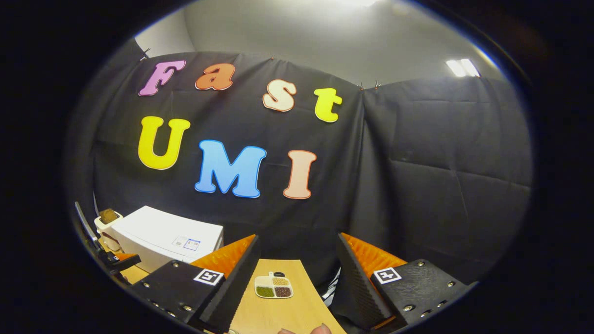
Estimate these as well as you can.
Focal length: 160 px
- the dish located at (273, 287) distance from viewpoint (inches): 17.6
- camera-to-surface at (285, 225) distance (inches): 29.0
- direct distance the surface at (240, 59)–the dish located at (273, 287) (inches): 53.2
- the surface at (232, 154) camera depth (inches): 26.6
